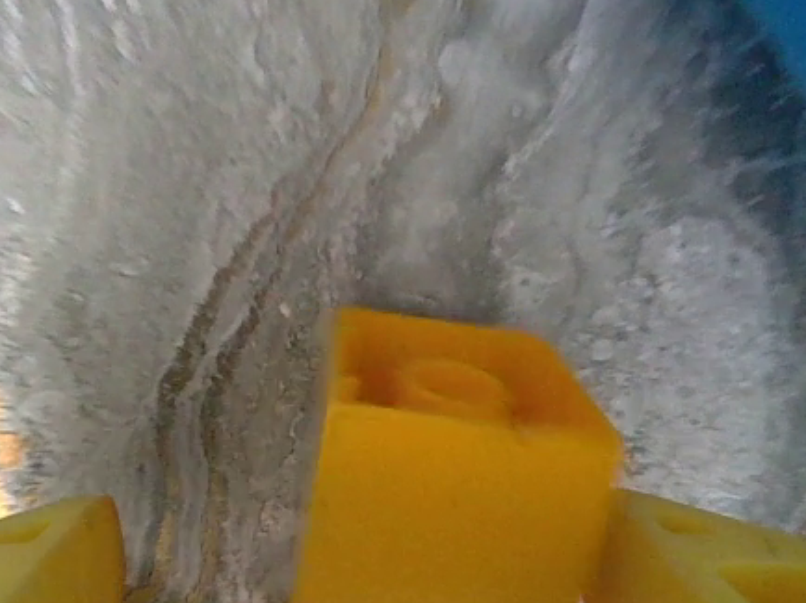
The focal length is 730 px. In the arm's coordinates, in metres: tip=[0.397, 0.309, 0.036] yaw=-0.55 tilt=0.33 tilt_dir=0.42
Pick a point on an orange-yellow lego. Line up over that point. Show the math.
Orange-yellow lego: pixel (463, 514)
Where the gripper would land: (352, 527)
Error right in the image ≈ 0.010 m
Error up in the image ≈ 0.008 m
Image right, in the arm's axes = (cos(yaw), sin(yaw)) = (cos(-0.55), sin(-0.55)) = (0.853, -0.523)
Image up, in the arm's axes = (-sin(yaw), cos(yaw)) = (0.523, 0.853)
Move = error right · image right + error up · image up = 0.010 · (0.853, -0.523) + 0.008 · (0.523, 0.853) = (0.013, 0.002) m
Goal = tip + move = (0.397, 0.309) + (0.013, 0.002) = (0.410, 0.311) m
Length of the move = √(0.013² + 0.002²) = 0.013 m
Already lined up (within 0.02 m)? 0.013 < 0.02, so yes
